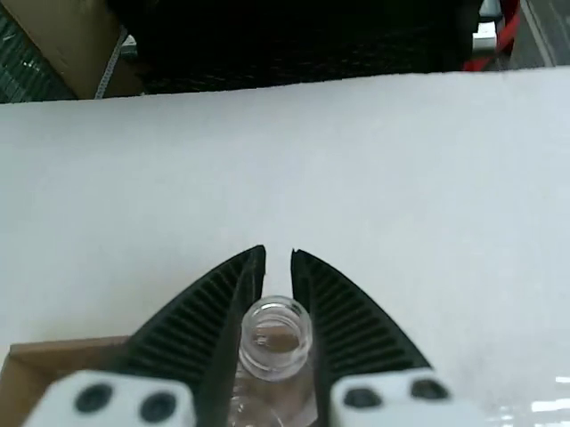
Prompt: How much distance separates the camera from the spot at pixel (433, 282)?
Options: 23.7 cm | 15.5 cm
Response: 23.7 cm

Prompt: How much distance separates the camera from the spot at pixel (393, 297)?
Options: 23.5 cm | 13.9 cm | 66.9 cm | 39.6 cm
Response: 23.5 cm

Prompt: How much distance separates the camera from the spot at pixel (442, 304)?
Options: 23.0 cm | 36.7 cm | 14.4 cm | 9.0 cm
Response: 23.0 cm

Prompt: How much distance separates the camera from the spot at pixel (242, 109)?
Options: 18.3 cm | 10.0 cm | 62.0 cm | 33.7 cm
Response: 33.7 cm

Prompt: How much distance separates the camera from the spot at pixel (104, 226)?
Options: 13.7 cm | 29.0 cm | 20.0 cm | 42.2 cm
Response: 29.0 cm

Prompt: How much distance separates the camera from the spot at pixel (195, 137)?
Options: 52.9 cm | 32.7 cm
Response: 32.7 cm

